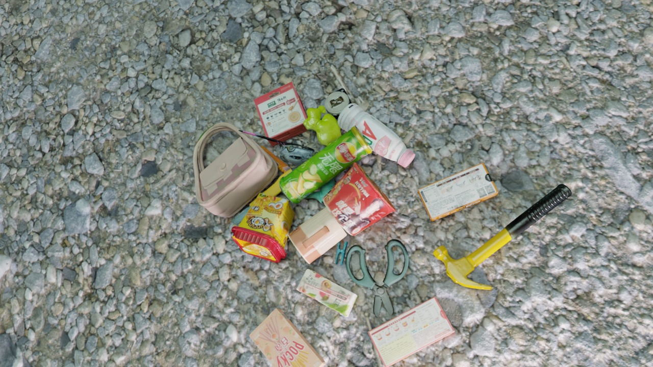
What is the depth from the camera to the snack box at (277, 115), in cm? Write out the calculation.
Edge pixels: (271, 90), (292, 137)
True size across the line of sight ~ 13.0 cm
Size in the image = sqrt((292 - 271)**2 + (137 - 90)**2) = 51 px
Focal length ~ 470 px
Distance = focal length * true size / size in the image = 470 * 13.0 / 51 = 119.8 cm
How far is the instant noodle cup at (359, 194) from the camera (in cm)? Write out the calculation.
Edge pixels: (353, 164), (391, 213)
True size across the line of sight ~ 13.4 cm
Size in the image = sqrt((391 - 353)**2 + (213 - 164)**2) = 62 px
Distance = focal length * true size / size in the image = 470 * 13.4 / 62 = 101.6 cm
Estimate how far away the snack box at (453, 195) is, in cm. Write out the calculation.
Edge pixels: (424, 206), (491, 178)
True size across the line of sight ~ 15.7 cm
Size in the image = sqrt((491 - 424)**2 + (206 - 178)**2) = 73 px
Distance = focal length * true size / size in the image = 470 * 15.7 / 73 = 101.1 cm
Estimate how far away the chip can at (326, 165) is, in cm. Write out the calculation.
Edge pixels: (283, 193), (363, 138)
True size across the line of sight ~ 22.1 cm
Size in the image = sqrt((363 - 283)**2 + (193 - 138)**2) = 97 px
Distance = focal length * true size / size in the image = 470 * 22.1 / 97 = 107.1 cm
